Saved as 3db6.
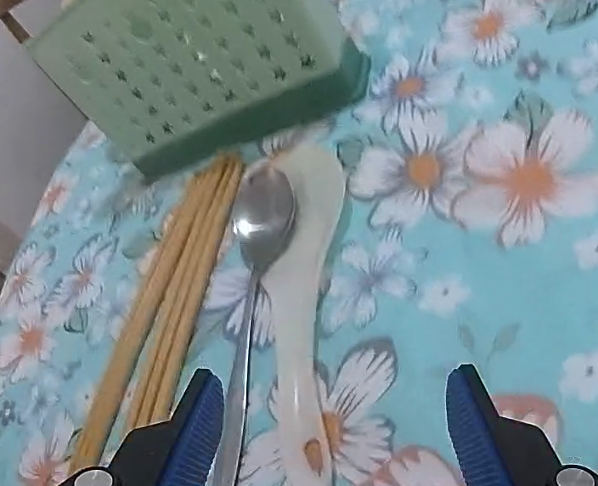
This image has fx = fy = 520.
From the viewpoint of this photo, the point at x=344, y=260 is 22.1 centimeters away.
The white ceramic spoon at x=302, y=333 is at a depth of 20.8 centimeters.
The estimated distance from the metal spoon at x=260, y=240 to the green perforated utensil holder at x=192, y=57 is 12.3 centimeters.
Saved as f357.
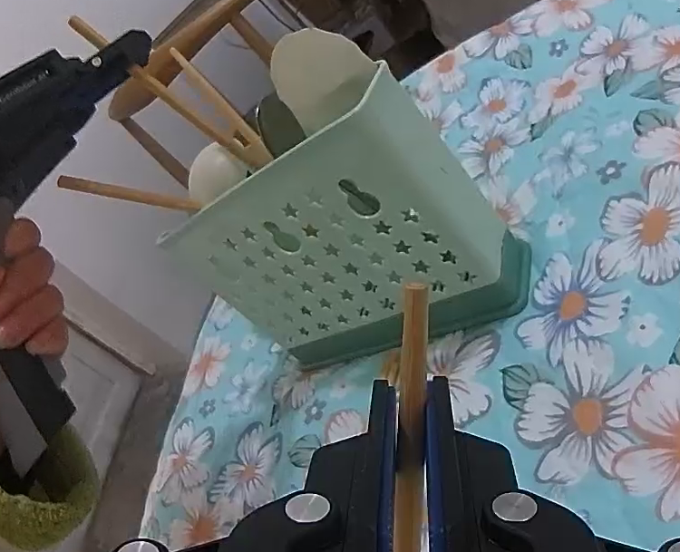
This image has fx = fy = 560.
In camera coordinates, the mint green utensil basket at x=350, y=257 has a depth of 30.6 centimeters.
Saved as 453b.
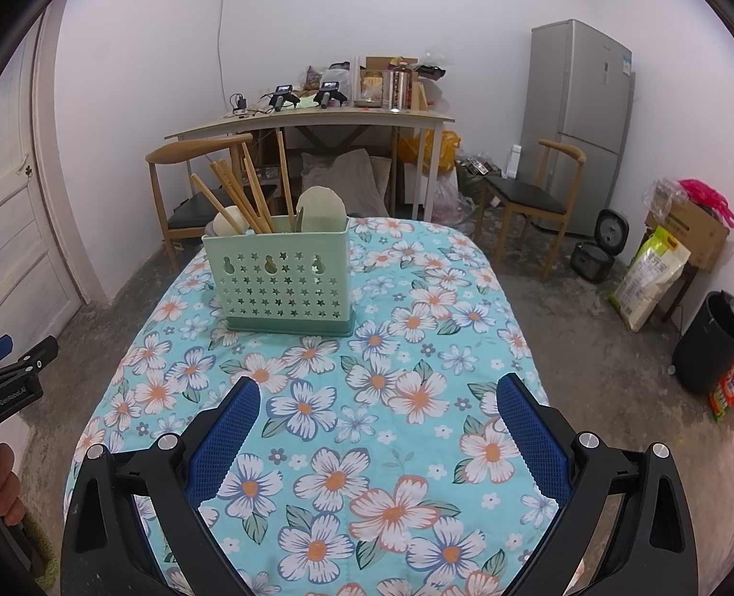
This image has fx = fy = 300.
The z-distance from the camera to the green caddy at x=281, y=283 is 34.7 centimeters.
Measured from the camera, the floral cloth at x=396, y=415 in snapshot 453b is 29.0 centimeters away.
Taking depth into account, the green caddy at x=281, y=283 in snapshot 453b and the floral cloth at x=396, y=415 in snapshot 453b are 20.2 centimeters apart.
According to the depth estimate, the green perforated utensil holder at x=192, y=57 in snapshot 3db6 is 29.3 centimeters from the camera.
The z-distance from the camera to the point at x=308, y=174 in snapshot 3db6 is 26.8 centimeters.
